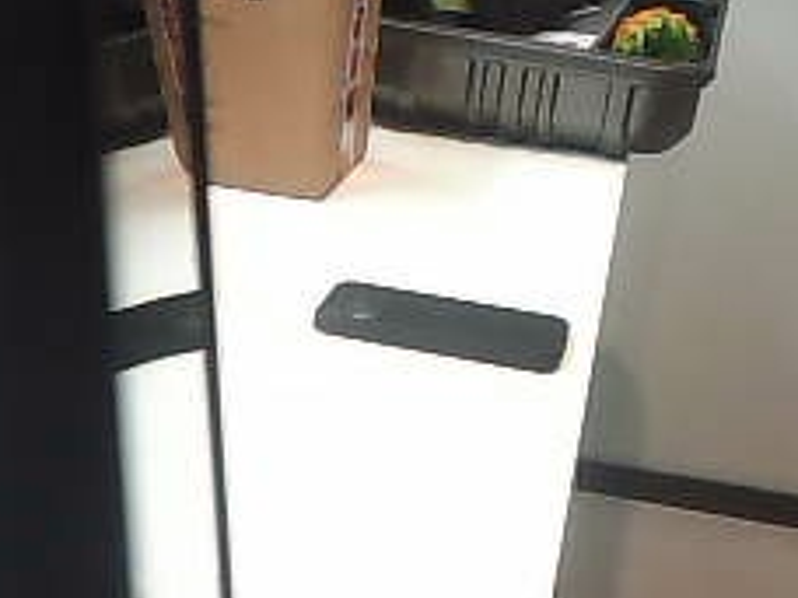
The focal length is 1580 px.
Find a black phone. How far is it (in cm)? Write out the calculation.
Position in the image: (383, 316)
Opposite edges: (321, 304), (566, 347)
Span in the image = √((566 − 321)² + (347 − 304)²) = 249 px
Real span ≈ 16.6 cm
Distance from the camera = focal length × real span ÷ span in the image = 1580 × 16.6 ÷ 249 = 105.3 cm
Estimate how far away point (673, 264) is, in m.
2.306
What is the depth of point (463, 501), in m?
0.840
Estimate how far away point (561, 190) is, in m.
1.427
